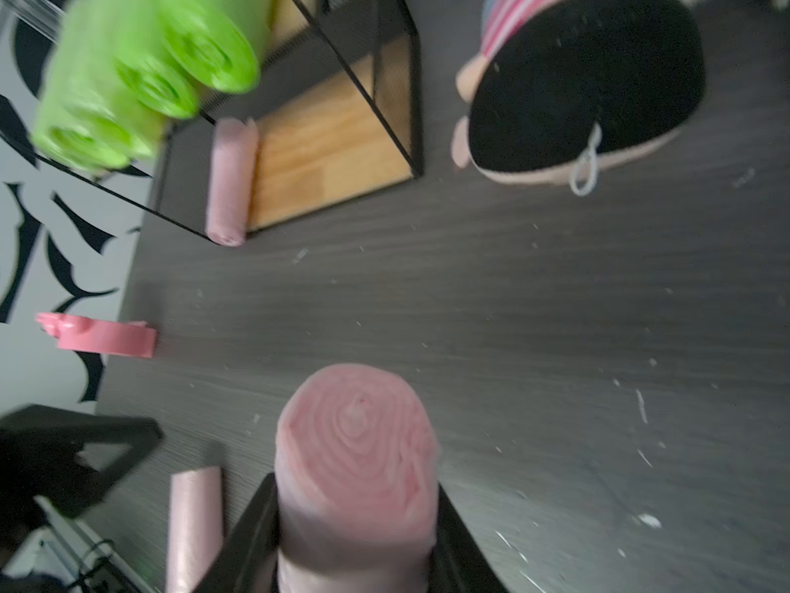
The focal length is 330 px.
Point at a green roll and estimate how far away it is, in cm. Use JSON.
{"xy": [213, 31], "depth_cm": 16.4}
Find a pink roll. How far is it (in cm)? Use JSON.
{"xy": [358, 447], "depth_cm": 7.6}
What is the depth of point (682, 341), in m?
0.19
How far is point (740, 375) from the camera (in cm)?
17.1
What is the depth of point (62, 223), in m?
0.59
